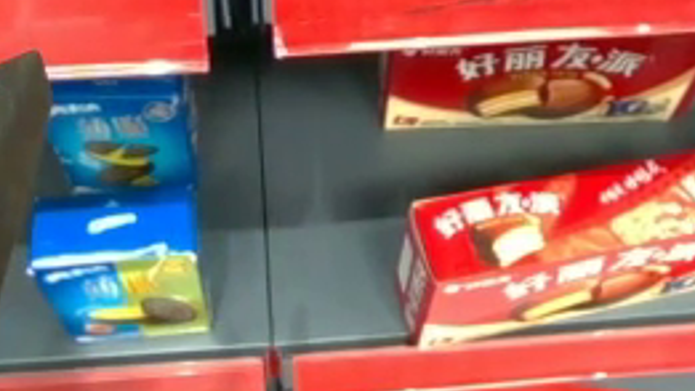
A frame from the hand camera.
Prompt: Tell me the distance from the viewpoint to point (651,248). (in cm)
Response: 55.4

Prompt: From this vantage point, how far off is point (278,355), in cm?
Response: 61.4

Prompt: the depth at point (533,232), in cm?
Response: 54.4

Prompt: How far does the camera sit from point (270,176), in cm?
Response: 67.0

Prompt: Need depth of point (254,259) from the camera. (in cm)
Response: 64.0

